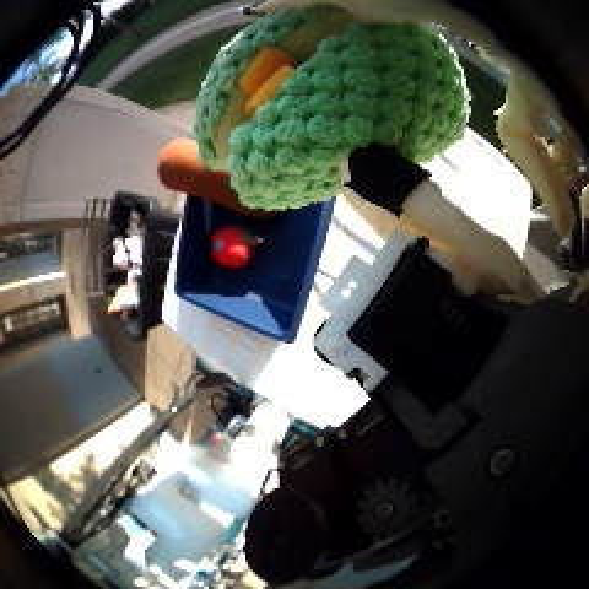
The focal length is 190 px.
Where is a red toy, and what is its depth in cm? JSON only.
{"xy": [234, 249], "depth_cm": 29.6}
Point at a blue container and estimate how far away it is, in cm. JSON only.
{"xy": [263, 288], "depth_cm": 36.3}
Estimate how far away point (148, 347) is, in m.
2.015
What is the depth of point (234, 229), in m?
0.305
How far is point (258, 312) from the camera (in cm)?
31.3
